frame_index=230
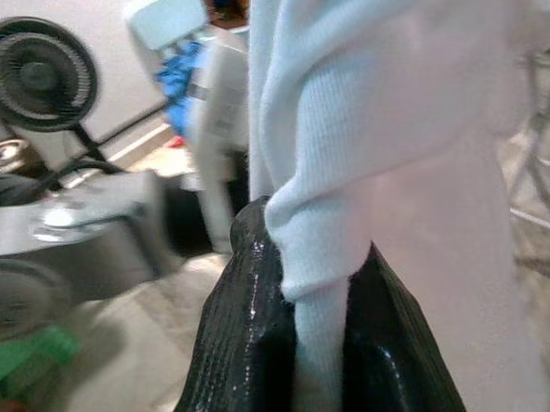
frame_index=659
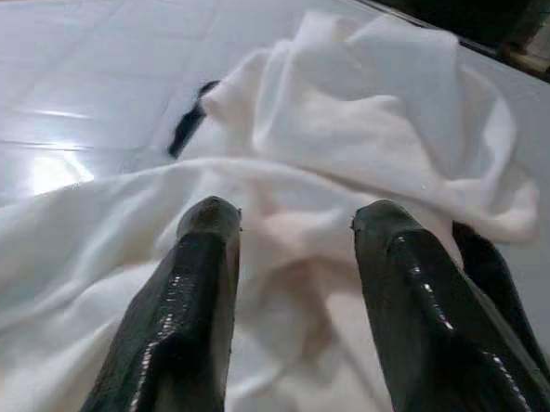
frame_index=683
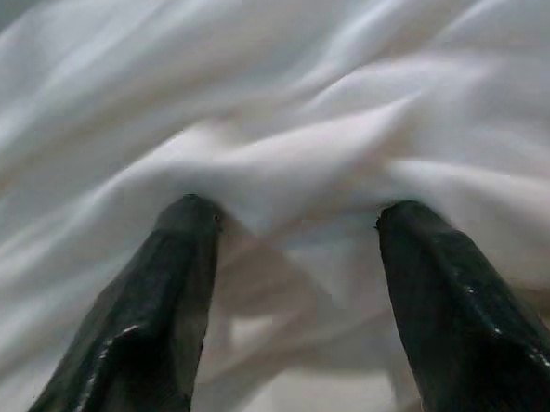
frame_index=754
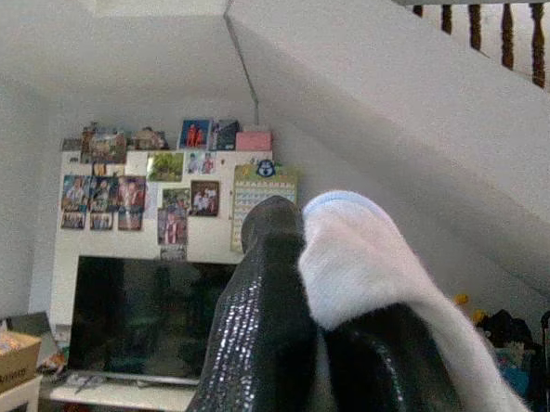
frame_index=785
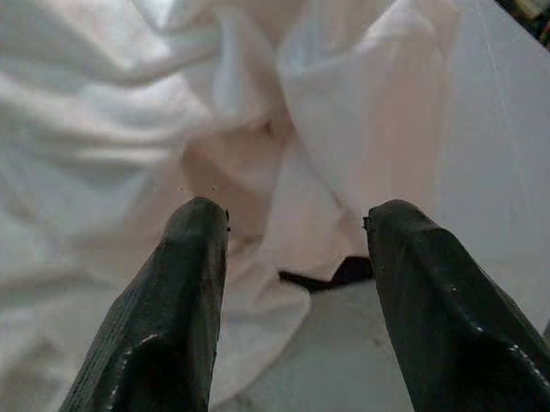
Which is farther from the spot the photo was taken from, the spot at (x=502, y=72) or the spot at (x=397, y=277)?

The spot at (x=502, y=72)

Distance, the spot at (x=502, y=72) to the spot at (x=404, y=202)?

Roughly 17.6 inches

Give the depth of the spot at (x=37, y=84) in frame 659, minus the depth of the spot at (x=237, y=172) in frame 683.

7.7 inches

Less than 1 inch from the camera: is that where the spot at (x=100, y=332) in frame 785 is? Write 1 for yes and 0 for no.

0

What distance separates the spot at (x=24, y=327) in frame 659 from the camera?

Roughly 5.4 inches

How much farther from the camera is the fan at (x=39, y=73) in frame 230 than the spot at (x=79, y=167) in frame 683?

30.8 inches

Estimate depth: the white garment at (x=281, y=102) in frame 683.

Roughly 3.7 inches

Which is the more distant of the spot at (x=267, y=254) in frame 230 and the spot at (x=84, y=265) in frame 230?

The spot at (x=84, y=265) in frame 230

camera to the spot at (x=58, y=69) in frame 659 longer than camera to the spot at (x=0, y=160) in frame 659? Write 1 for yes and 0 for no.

1

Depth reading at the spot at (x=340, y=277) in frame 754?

Roughly 2.3 inches

